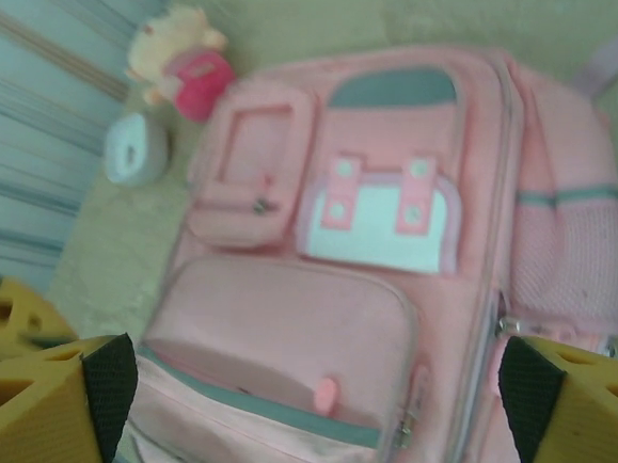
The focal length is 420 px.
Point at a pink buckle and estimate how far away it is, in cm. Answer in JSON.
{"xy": [418, 179], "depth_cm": 28.4}
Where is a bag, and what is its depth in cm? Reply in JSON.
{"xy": [407, 207], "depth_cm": 28.3}
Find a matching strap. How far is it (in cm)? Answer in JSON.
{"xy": [616, 57], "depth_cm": 32.0}
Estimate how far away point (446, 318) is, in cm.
25.4
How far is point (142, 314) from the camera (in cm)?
52.2
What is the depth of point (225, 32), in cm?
60.7
